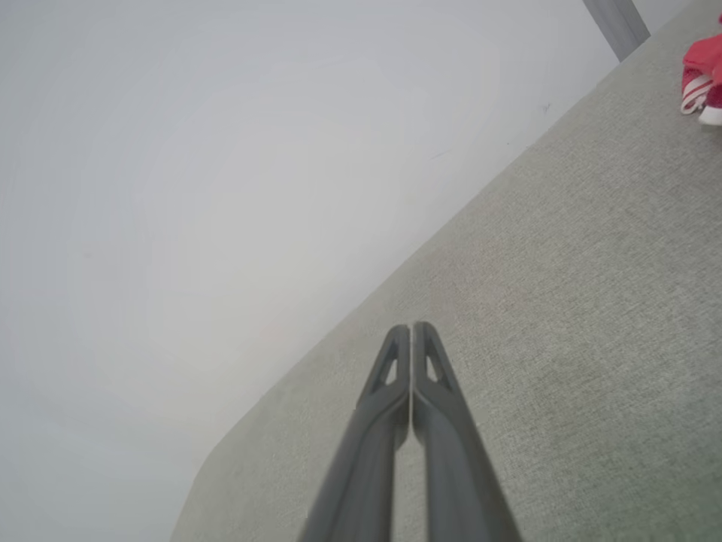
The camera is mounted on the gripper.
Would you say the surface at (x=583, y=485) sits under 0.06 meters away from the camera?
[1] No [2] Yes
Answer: 1
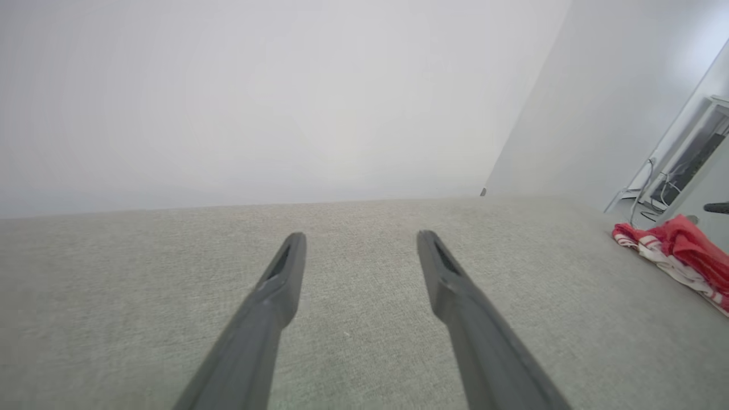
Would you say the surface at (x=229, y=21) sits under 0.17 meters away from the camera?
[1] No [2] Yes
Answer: 1
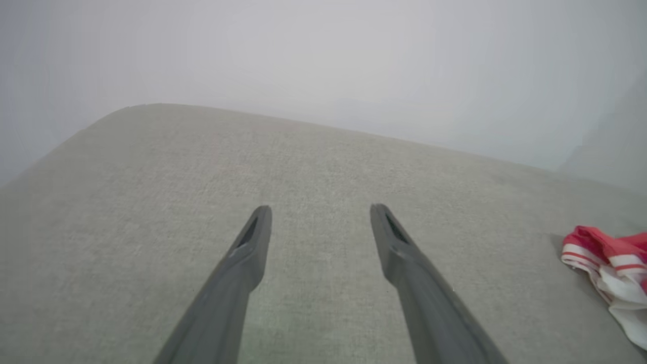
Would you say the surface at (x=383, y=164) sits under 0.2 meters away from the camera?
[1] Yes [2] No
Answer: 2
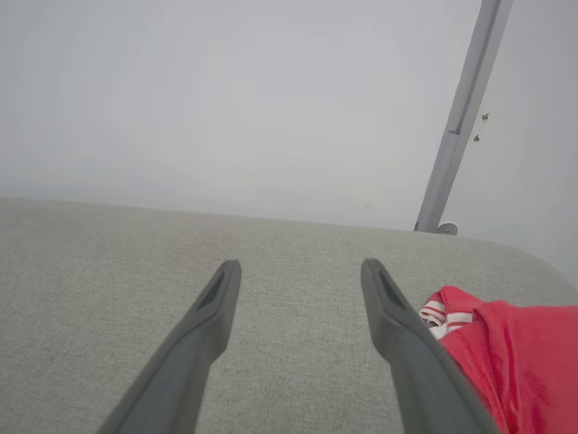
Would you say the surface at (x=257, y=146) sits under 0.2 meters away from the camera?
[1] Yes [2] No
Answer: 2
